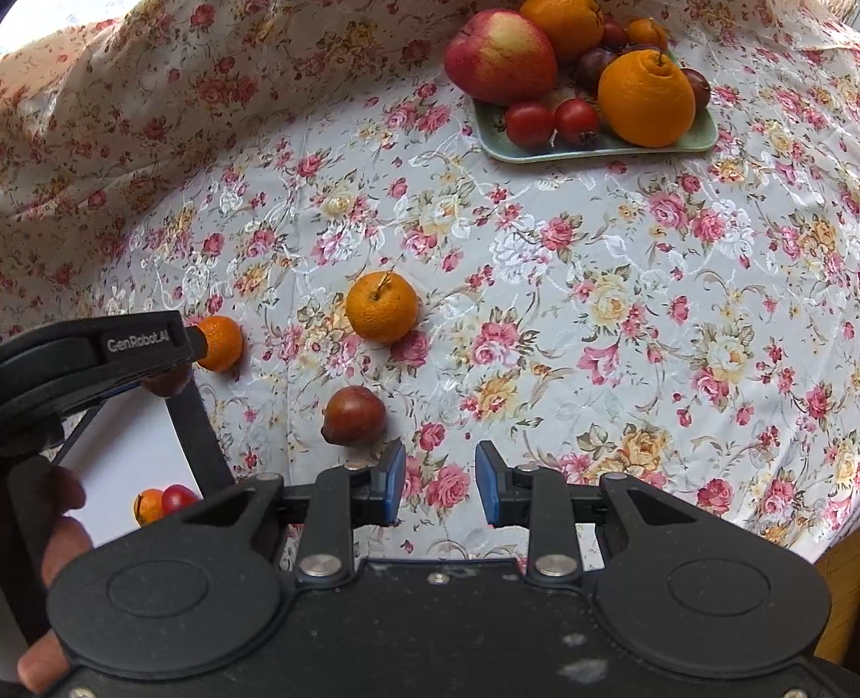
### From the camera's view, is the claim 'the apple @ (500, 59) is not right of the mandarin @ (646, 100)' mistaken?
no

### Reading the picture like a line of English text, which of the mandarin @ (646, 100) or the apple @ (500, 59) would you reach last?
the mandarin

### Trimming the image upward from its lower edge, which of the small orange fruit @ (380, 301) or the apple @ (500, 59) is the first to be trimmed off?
the small orange fruit

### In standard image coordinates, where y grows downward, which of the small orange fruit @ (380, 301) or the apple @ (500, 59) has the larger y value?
the small orange fruit

